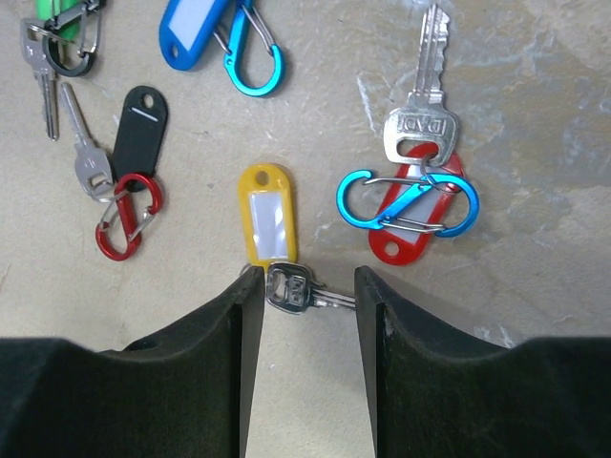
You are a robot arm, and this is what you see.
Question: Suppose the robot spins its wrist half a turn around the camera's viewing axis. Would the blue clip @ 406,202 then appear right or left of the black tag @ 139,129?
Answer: left

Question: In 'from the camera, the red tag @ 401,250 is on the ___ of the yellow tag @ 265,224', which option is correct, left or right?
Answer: right

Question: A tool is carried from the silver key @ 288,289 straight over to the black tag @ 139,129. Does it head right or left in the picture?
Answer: left

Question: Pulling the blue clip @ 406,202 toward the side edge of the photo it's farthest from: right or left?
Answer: left

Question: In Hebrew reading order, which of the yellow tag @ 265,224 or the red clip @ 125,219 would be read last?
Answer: the red clip

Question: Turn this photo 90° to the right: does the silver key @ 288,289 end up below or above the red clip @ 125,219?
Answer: below

